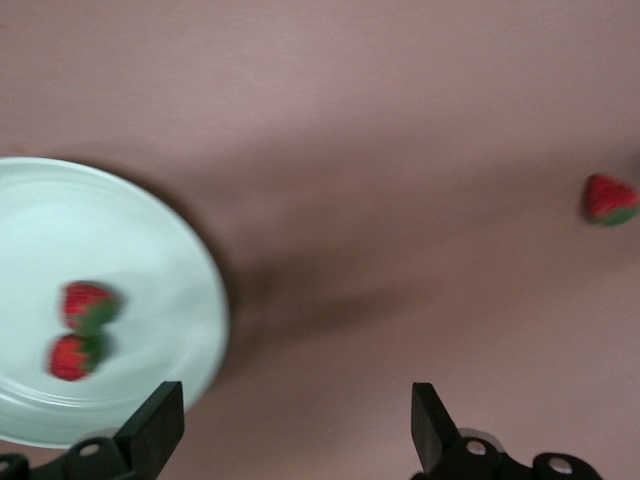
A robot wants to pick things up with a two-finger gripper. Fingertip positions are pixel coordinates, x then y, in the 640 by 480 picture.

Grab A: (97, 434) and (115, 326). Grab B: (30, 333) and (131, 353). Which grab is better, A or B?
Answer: B

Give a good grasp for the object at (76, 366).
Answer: [[44, 320], [123, 335]]

